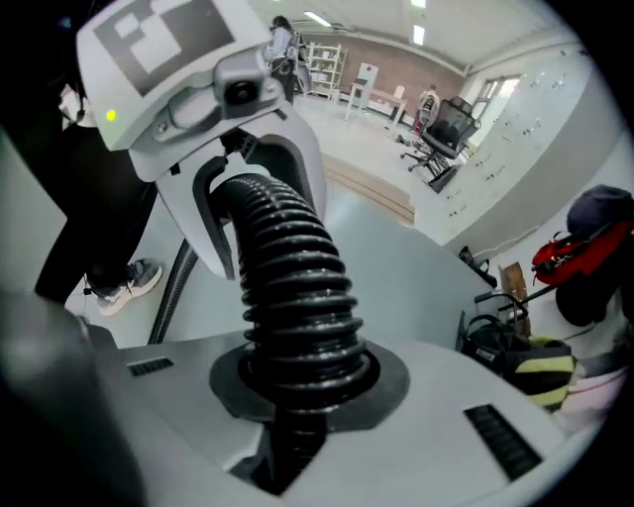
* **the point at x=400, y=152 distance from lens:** 2.0 meters
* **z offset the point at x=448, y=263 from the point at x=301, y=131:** 0.5 meters
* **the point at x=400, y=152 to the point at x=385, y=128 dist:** 1.4 meters
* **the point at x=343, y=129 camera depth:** 2.1 meters
